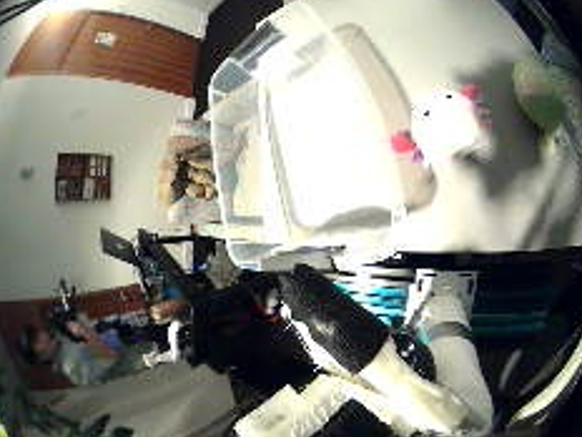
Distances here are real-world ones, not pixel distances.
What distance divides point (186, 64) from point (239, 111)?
10.486 feet

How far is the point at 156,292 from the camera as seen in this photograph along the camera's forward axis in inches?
38.55

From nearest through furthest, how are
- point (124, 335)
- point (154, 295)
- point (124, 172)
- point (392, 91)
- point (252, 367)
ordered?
1. point (392, 91)
2. point (124, 335)
3. point (154, 295)
4. point (252, 367)
5. point (124, 172)

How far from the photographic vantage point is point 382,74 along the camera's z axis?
32.3cm

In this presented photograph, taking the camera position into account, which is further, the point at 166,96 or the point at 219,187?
the point at 166,96

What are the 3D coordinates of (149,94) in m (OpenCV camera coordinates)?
(-1.906, -1.753, 1.860)

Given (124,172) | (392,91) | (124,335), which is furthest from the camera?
(124,172)

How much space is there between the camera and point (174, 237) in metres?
1.278

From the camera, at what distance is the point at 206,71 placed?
216.1 cm

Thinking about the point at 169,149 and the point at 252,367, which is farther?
the point at 252,367

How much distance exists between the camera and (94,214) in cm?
148.1

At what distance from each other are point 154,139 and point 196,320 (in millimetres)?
2483

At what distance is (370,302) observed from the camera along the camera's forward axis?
0.405 meters

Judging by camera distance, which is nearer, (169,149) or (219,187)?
(219,187)

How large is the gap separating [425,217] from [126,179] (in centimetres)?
274.5

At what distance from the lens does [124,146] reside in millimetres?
1716

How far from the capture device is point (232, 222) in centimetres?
35.5

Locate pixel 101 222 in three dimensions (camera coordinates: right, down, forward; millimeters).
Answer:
(-2209, 44, 1559)

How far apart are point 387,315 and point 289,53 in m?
0.619

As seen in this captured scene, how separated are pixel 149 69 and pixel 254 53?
2.944 m

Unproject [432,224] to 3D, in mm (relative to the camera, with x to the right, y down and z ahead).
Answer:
(256, 11, 300)

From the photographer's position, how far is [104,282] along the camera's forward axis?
1.537 meters

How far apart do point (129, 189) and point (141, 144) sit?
624 millimetres
